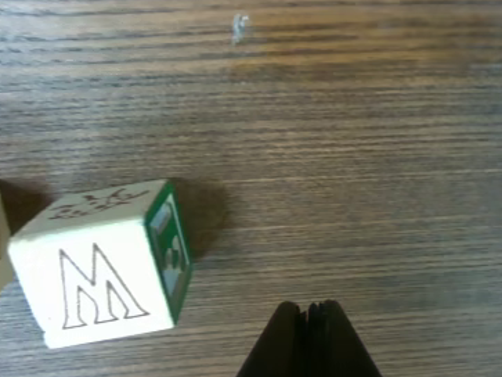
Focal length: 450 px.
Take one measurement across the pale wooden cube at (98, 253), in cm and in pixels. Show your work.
Real size ≈ 3.7 cm
Edges: (88, 193), (114, 338)
Apparent size = sqrt((114 - 88)^2 + (338 - 193)^2) = 147 px
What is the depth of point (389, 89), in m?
0.123
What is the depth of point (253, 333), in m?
0.143
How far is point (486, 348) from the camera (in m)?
0.153
